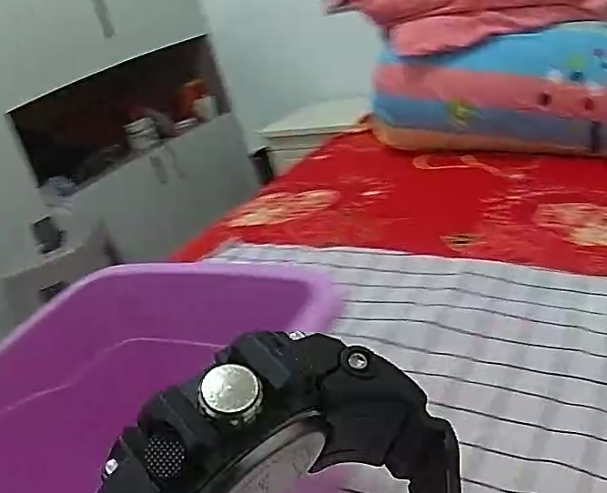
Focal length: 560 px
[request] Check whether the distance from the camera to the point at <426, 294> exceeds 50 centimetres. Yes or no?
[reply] Yes
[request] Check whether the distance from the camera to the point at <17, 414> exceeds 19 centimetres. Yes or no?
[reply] Yes
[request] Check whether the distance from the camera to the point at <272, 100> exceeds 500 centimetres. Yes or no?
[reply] No
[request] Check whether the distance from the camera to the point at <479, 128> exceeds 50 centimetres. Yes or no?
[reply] Yes
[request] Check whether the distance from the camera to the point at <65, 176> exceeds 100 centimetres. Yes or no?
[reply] Yes
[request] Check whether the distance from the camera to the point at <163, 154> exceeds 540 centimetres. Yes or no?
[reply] No
